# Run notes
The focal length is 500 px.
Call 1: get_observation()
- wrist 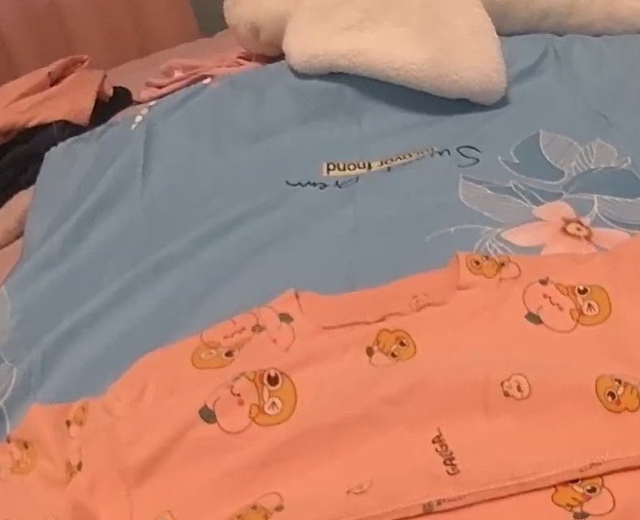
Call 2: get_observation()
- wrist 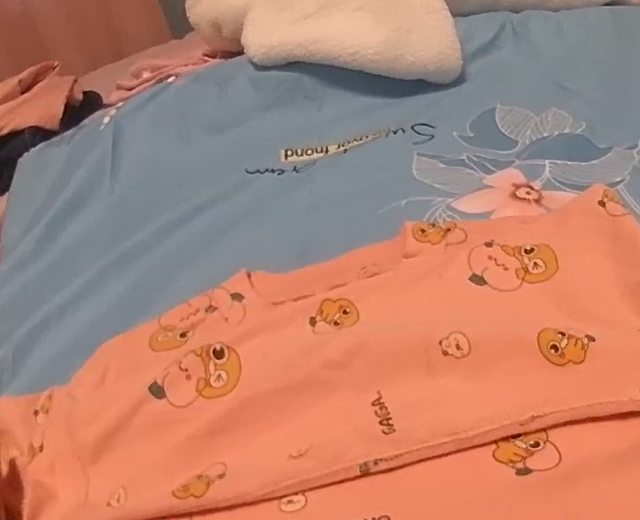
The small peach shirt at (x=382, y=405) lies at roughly 21.0 centimetres from the camera.
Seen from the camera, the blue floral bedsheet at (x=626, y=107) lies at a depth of 37.1 centimetres.
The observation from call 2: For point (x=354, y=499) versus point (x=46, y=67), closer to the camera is point (x=354, y=499).
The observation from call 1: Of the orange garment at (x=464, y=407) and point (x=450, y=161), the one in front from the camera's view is the orange garment at (x=464, y=407).
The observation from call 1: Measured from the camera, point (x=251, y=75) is 59.9 centimetres away.
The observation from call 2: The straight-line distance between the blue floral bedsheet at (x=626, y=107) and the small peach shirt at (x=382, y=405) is 35.6 centimetres.
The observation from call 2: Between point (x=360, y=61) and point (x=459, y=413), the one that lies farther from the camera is point (x=360, y=61).
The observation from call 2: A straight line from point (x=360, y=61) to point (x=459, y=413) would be 41.7 centimetres long.
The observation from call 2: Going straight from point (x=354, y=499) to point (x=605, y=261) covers 17.3 centimetres.
